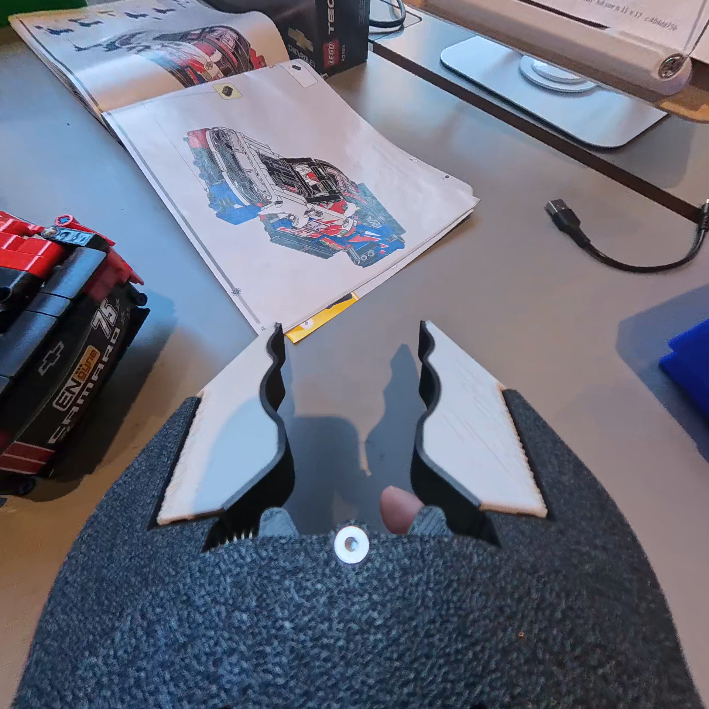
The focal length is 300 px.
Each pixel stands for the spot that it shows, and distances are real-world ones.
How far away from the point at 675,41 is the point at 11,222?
0.391m

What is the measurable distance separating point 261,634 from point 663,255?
0.328 m

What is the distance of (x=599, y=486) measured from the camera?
6.6 cm

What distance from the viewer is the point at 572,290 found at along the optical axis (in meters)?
0.209

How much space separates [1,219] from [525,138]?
0.382 meters

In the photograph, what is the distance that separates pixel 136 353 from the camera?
0.588 feet

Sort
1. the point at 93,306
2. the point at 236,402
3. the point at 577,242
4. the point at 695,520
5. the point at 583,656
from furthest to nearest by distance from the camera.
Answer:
the point at 577,242
the point at 695,520
the point at 93,306
the point at 236,402
the point at 583,656

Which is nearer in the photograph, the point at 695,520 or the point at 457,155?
the point at 695,520

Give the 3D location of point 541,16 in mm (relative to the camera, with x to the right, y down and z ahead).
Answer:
(136, -245, 216)

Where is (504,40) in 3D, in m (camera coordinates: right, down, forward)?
(0.123, -0.257, 0.243)

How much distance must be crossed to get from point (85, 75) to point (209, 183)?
0.155m

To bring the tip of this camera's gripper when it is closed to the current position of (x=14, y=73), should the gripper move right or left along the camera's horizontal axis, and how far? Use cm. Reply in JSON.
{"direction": "left", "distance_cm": 34.5}

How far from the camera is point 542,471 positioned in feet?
0.226

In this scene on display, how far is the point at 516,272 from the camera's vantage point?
0.703 ft

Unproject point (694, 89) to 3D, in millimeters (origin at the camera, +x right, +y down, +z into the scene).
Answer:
(230, -179, 201)

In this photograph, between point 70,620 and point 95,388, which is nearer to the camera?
point 70,620

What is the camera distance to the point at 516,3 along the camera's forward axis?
0.221 m

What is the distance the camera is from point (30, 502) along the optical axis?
5.69 inches

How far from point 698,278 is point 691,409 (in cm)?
11.1

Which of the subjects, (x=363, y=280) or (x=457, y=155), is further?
(x=457, y=155)

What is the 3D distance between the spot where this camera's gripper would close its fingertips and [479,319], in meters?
0.094

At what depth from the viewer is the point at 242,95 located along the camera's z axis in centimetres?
27.2

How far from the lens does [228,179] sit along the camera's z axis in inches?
9.13

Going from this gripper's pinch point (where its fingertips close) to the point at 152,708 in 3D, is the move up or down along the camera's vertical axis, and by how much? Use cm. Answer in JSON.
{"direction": "down", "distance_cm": 5.7}

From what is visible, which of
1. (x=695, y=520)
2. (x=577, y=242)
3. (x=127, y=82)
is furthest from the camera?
(x=127, y=82)

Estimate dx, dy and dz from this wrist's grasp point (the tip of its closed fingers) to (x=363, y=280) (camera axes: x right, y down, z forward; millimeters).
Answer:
(7, -37, 53)

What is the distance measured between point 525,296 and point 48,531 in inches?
11.66
